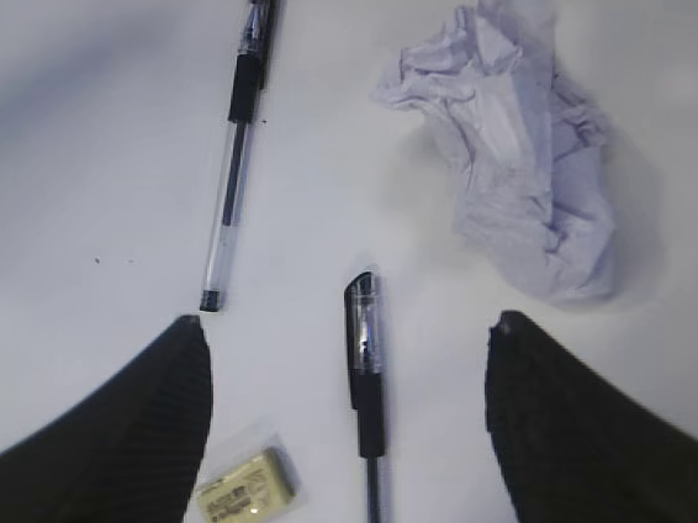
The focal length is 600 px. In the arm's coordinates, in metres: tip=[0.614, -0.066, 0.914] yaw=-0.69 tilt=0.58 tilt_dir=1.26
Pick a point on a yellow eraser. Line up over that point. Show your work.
Yellow eraser: pixel (253, 492)
Where the gripper would land: (412, 299)
Offset right in the image ~ -0.061 m
Offset up in the image ~ -0.072 m
Image right, in the arm's axes = (cos(yaw), sin(yaw)) = (cos(-0.69), sin(-0.69)) = (0.771, -0.637)
Image up, in the arm's axes = (-sin(yaw), cos(yaw)) = (0.637, 0.771)
Move = offset right * image right + offset up * image up = -0.061 * (0.771, -0.637) + (-0.072) * (0.637, 0.771) = (-0.093, -0.017) m
New position = tip + move = (0.614, -0.066) + (-0.093, -0.017) = (0.521, -0.083) m
Length of the move = sqrt((-0.093)**2 + (-0.017)**2) = 0.095 m
Lined up already (within 0.02 m)? 0.095 >= 0.02, so no
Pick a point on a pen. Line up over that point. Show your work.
Pen: pixel (255, 38)
Where the gripper would land: (412, 299)
Offset right in the image ~ -0.070 m
Offset up in the image ~ 0.116 m
Image right, in the arm's axes = (cos(yaw), sin(yaw)) = (cos(-0.69), sin(-0.69)) = (0.771, -0.637)
Image up, in the arm's axes = (-sin(yaw), cos(yaw)) = (0.637, 0.771)
Move = offset right * image right + offset up * image up = -0.070 * (0.771, -0.637) + 0.116 * (0.637, 0.771) = (0.020, 0.134) m
New position = tip + move = (0.614, -0.066) + (0.020, 0.134) = (0.634, 0.068) m
Length of the move = sqrt(0.020**2 + 0.134**2) = 0.135 m
Lined up already (within 0.02 m)? 0.135 >= 0.02, so no
